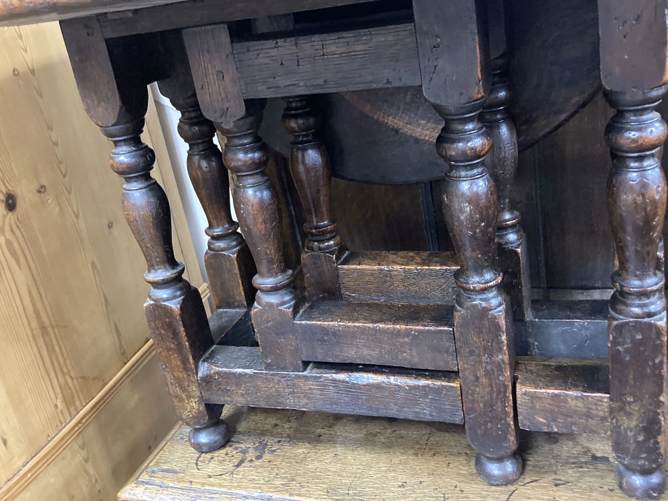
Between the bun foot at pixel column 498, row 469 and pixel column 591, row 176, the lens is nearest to the bun foot at pixel column 498, row 469.
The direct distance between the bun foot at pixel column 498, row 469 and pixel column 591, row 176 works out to 0.55 m.
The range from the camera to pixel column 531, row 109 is 1.23 m.
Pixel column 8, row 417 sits 1.32 m from the camera.
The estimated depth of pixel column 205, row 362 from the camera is 1.25 m.
